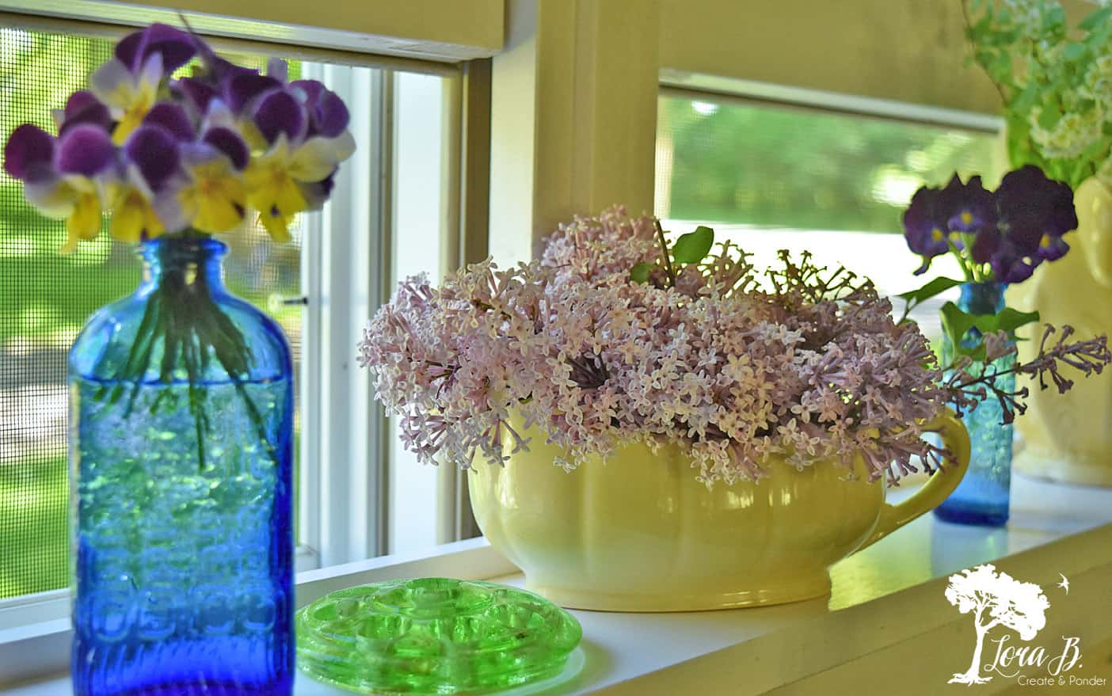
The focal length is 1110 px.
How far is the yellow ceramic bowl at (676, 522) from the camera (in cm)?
73.7
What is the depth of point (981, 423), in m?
1.08
